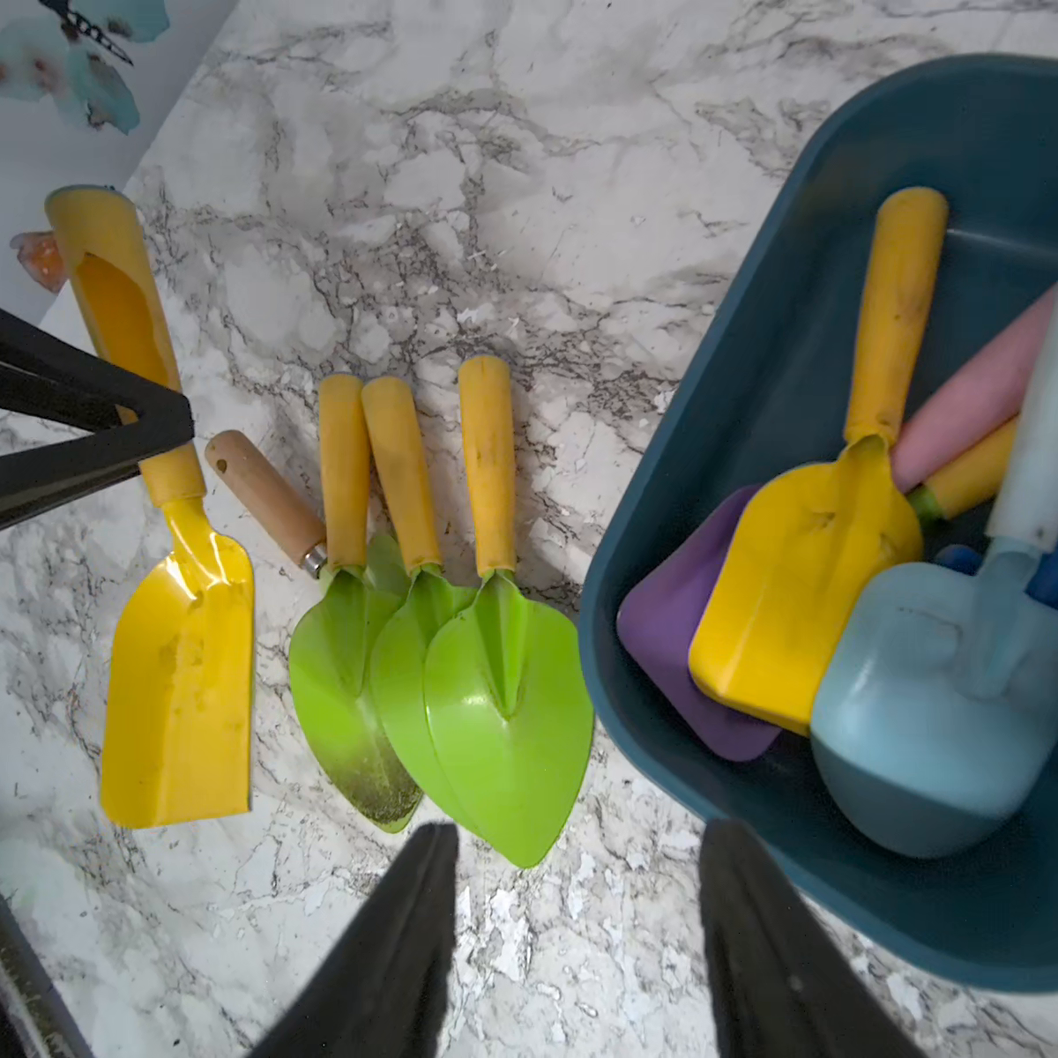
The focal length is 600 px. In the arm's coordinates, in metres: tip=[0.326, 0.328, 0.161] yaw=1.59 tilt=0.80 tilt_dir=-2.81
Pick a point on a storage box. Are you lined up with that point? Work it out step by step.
Storage box: pixel (1039, 915)
Spot straight below the gripper: (653, 797)
Offset right in the image ≈ 0.098 m
Offset up in the image ≈ -0.025 m
Image right, in the arm's axes = (cos(yaw), sin(yaw)) = (cos(1.59), sin(1.59)) = (-0.019, 1.000)
Image up, in the arm's axes = (-sin(yaw), cos(yaw)) = (-1.000, -0.019)
Move = offset right × image right + offset up × image up = 0.098 × (-0.019, 1.000) + (-0.025) × (-1.000, -0.019) = (0.023, 0.098) m
Target = tip + move = (0.326, 0.328) + (0.023, 0.098) = (0.349, 0.426) m
Length of the move = √(0.023² + 0.098²) = 0.101 m
Lined up (within 0.02 m)? 0.101 ≥ 0.02, so no
